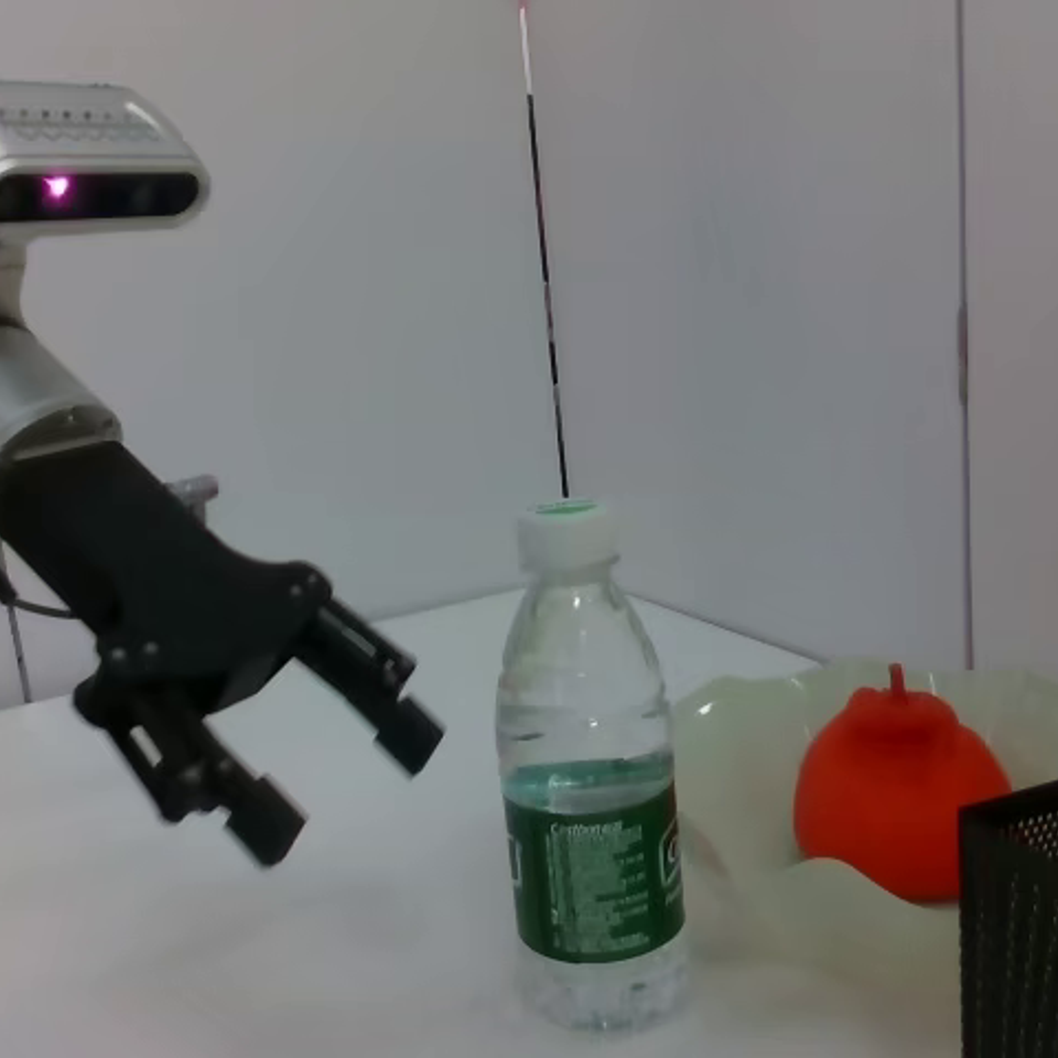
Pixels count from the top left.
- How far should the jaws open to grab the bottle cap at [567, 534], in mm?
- 31 millimeters
